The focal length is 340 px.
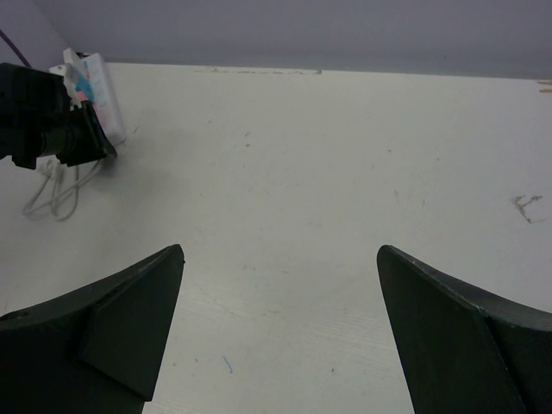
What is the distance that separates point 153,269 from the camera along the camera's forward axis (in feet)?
0.380

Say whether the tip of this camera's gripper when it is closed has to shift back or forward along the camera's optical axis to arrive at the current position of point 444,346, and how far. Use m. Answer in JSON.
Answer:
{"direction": "back", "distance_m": 0.060}

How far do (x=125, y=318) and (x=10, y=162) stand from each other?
32.82 inches

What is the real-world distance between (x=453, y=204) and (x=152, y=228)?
0.474 meters

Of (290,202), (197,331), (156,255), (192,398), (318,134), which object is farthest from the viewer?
(318,134)

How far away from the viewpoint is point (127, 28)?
780 millimetres

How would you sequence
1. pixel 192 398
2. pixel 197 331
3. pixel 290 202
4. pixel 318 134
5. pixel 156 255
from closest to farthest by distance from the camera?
pixel 156 255 → pixel 192 398 → pixel 197 331 → pixel 290 202 → pixel 318 134

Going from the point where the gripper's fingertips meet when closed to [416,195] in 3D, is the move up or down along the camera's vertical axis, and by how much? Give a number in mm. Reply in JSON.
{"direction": "up", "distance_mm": 43}

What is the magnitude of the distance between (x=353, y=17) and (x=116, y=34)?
567 millimetres

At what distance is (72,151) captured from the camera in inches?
21.32

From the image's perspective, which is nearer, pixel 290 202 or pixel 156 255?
pixel 156 255

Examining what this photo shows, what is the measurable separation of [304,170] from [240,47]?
36.0cm

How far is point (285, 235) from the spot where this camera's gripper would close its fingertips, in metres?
0.366

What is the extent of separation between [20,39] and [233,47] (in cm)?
50.2

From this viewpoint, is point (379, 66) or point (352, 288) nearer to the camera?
point (352, 288)

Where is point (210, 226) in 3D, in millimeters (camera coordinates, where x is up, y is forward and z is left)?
(-23, 547, 116)

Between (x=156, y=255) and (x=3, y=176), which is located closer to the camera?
(x=156, y=255)

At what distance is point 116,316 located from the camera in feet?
0.297

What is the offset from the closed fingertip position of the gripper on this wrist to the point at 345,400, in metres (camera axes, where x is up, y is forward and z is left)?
(-0.204, 0.247, -0.075)

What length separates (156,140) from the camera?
26.24 inches

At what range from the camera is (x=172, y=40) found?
772 millimetres

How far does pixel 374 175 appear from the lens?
53.8 centimetres

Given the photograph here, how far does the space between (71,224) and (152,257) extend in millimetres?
581

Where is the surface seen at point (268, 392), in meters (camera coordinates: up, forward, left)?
(-0.222, 0.416, 0.018)

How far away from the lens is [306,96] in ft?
2.128

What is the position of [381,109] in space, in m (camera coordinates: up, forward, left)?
(0.182, 0.599, -0.175)

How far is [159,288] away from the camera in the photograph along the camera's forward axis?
122mm
